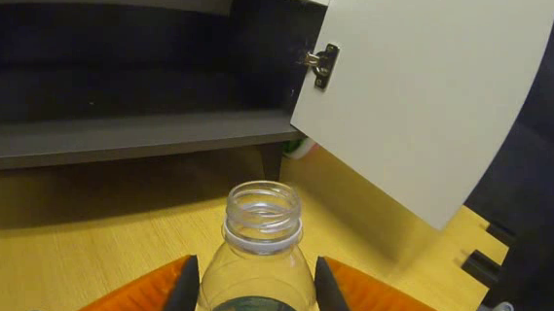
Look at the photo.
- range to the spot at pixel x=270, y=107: 431 millimetres.
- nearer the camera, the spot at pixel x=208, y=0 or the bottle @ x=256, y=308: The bottle @ x=256, y=308.
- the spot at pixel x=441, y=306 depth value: 323 millimetres.
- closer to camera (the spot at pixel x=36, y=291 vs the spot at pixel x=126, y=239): The spot at pixel x=36, y=291.
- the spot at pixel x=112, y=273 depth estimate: 261 millimetres.
